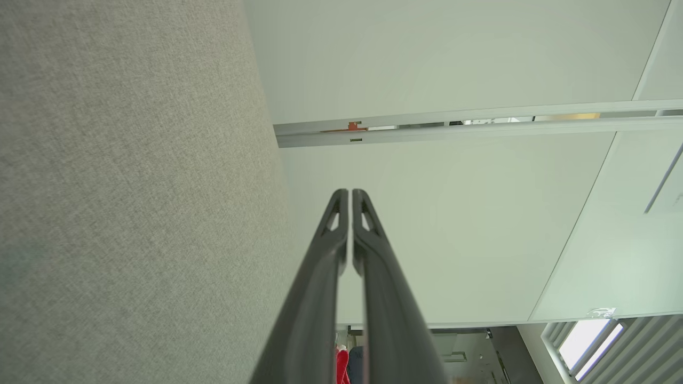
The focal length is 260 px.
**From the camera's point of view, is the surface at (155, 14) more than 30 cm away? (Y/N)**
N

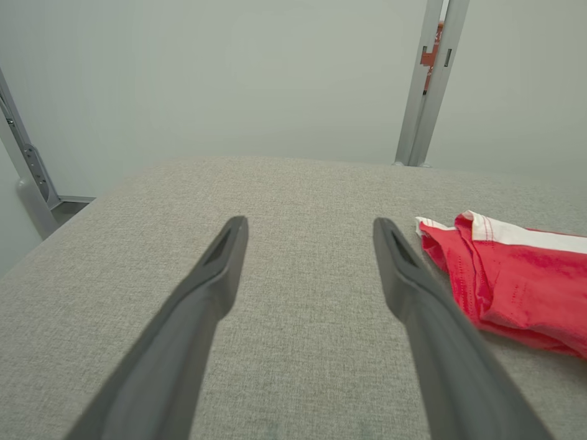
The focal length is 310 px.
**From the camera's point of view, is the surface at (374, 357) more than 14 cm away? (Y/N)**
Y

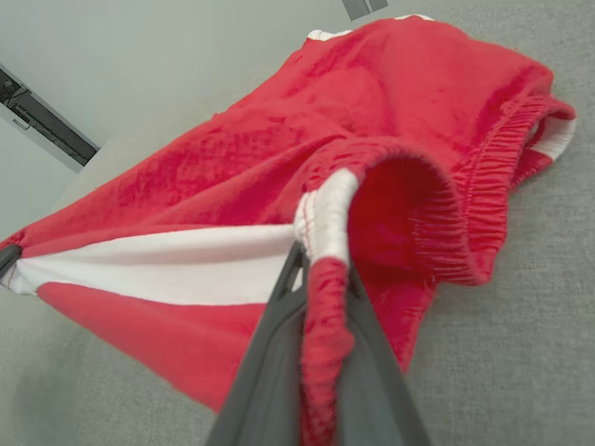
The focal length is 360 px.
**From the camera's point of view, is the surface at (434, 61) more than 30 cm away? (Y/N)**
N

